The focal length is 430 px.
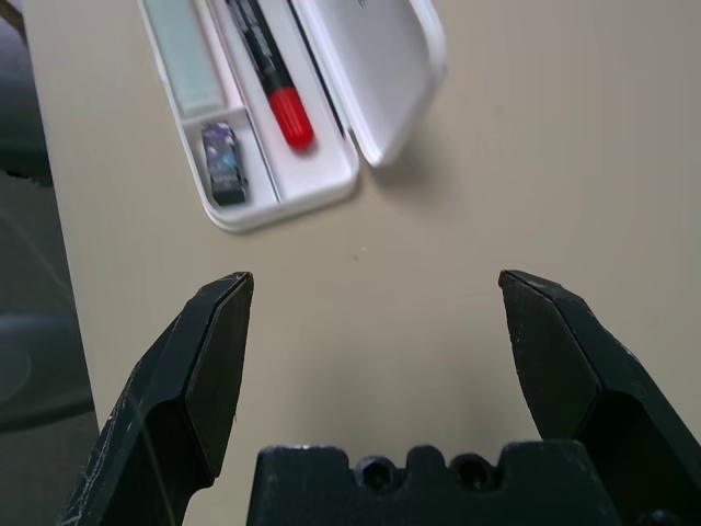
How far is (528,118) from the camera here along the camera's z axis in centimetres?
25.6

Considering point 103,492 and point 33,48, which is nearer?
point 103,492

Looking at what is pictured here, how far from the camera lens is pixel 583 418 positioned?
80mm

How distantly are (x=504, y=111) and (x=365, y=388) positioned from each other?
0.591 ft

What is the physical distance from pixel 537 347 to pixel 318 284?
0.14 meters

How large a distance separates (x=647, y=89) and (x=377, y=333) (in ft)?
0.76

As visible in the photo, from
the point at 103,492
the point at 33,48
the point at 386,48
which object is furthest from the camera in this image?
the point at 33,48

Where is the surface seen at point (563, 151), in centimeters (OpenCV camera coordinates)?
(12.9, -6.5, 25.2)

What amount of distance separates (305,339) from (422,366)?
0.06m

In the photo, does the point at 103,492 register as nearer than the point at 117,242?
Yes

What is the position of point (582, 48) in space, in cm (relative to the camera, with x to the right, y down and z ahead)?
(15.1, -13.6, 27.0)

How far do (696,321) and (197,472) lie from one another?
265 mm

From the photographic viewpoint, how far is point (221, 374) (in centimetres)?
9.6

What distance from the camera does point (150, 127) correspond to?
23.9 cm

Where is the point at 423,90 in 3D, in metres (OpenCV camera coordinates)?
(0.031, -0.066, 0.166)

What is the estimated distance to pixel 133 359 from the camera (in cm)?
20.9

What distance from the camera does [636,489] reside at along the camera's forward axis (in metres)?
0.07

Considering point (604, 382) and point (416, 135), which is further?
point (416, 135)

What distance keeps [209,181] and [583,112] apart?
0.736ft

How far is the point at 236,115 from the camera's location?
9.47 inches

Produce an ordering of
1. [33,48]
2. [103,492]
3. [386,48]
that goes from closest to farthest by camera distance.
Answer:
[103,492] < [386,48] < [33,48]

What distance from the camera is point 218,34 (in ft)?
0.82

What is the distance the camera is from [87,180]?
22.9cm
